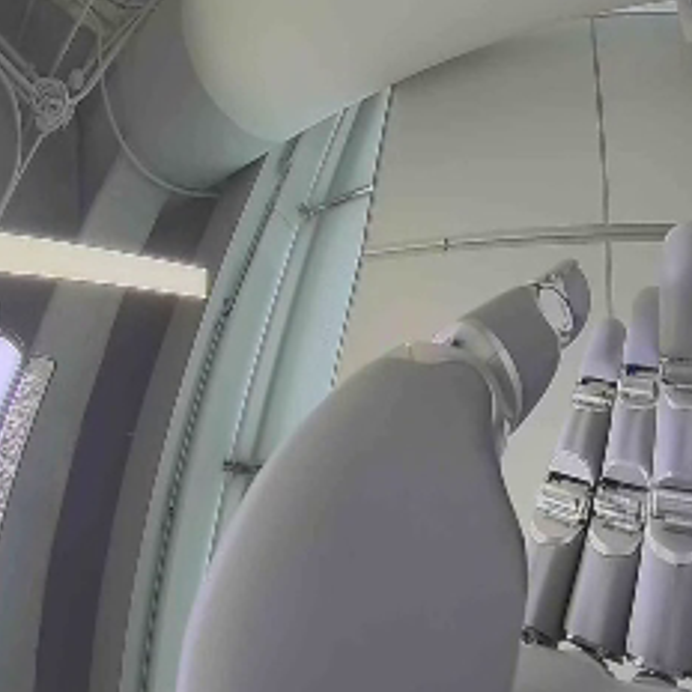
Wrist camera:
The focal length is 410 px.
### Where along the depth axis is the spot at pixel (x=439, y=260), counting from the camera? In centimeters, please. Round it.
I'd say 127 cm.

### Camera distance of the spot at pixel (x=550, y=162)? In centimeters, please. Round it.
Estimated at 111 cm.

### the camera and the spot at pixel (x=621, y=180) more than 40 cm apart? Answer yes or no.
Yes.

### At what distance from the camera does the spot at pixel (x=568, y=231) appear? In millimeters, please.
Estimated at 1005 mm.

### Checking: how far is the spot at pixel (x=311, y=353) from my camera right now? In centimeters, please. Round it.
That's 171 cm.

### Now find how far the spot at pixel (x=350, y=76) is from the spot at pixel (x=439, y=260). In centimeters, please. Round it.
roughly 59 cm

